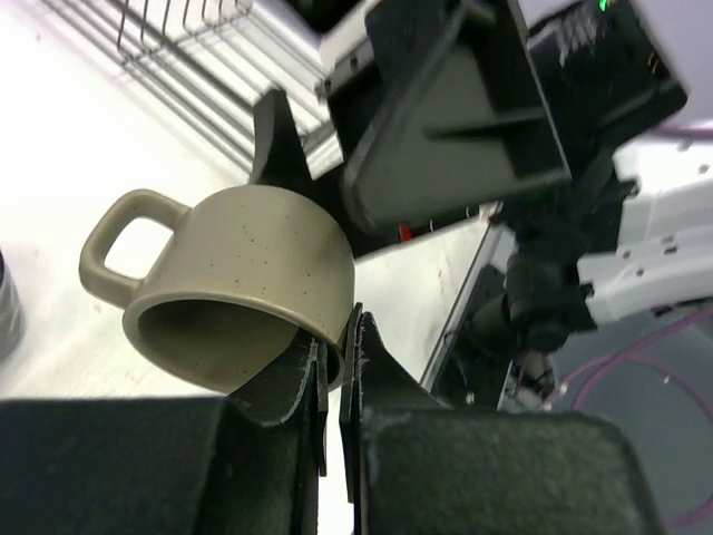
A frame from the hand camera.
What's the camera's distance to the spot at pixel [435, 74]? Approx. 132 millimeters
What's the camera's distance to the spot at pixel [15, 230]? Approx. 338 millimeters
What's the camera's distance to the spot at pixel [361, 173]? Approx. 106 millimeters
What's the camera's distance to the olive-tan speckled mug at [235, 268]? Approx. 112 millimeters
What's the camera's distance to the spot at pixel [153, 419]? Approx. 34 millimeters
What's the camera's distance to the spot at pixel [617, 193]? Approx. 257 millimeters
